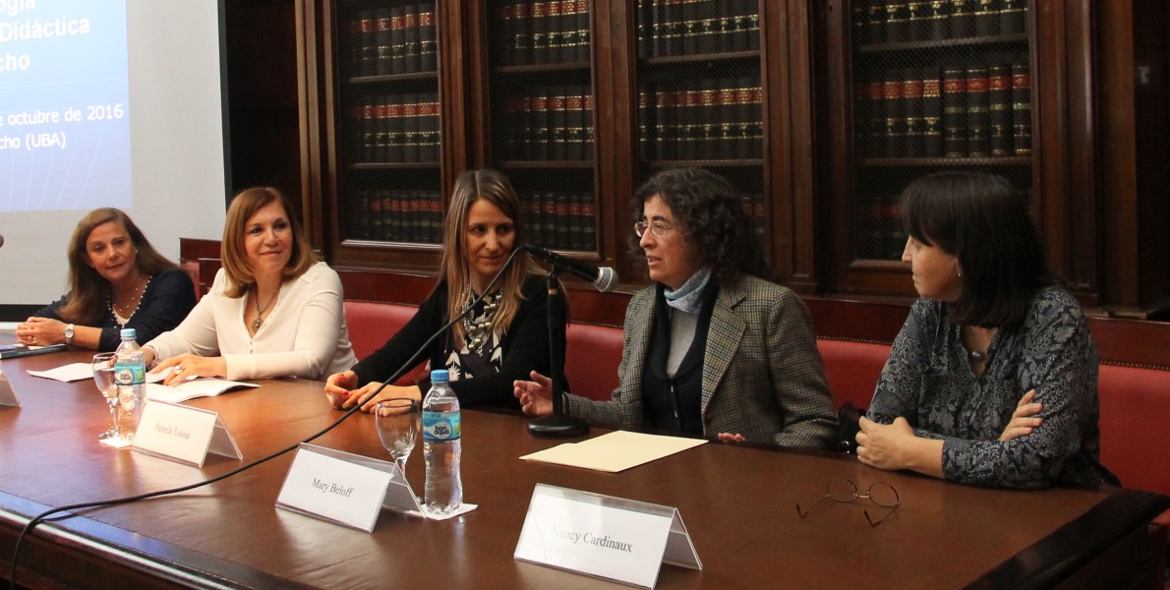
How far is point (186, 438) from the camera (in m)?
2.082
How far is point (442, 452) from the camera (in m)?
1.679
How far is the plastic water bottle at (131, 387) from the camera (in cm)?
233.6
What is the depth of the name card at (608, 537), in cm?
139.5
